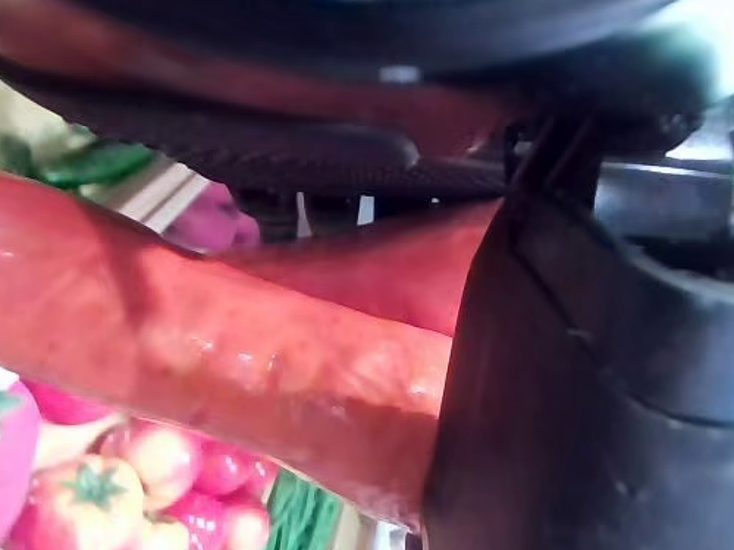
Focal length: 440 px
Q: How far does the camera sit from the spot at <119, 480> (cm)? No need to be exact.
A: 31 centimetres
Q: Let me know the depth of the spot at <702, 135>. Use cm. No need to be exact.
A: 6 centimetres
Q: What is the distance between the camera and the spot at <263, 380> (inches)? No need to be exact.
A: 4 inches
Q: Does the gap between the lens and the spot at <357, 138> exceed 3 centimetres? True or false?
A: true
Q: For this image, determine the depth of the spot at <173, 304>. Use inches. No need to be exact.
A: 4 inches
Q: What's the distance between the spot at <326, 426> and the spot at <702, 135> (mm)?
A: 79 millimetres
